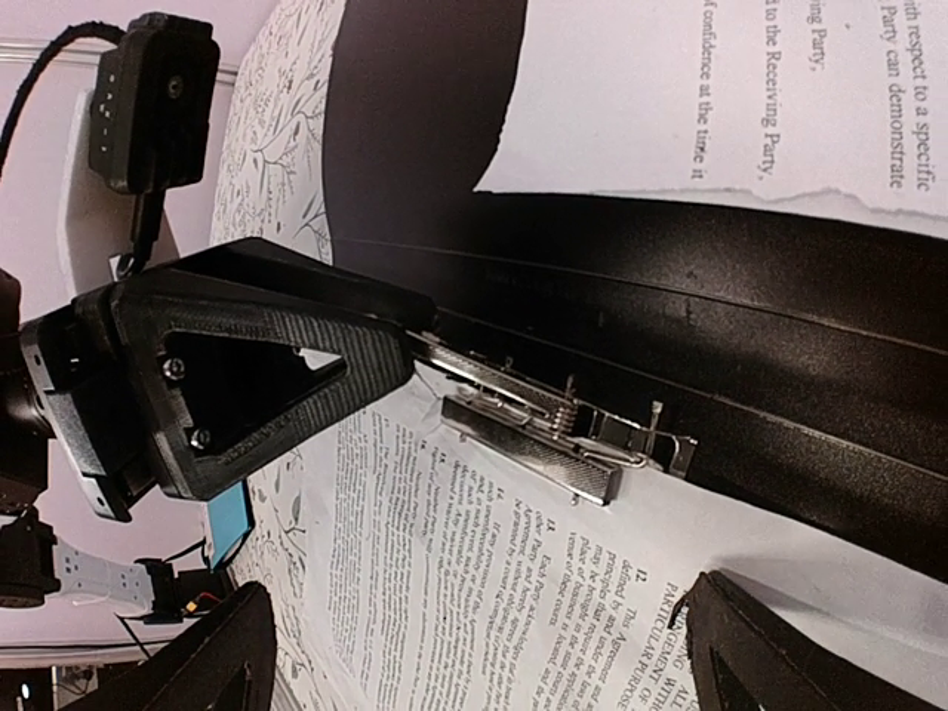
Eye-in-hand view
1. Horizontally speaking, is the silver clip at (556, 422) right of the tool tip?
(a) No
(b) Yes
(b)
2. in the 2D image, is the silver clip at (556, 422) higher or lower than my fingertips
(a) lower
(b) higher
(b)
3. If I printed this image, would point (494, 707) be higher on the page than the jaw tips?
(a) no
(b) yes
(a)
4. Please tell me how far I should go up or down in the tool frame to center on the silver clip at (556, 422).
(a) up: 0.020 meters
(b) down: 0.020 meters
(a)
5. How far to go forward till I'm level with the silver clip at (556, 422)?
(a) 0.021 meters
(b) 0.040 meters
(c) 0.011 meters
(b)
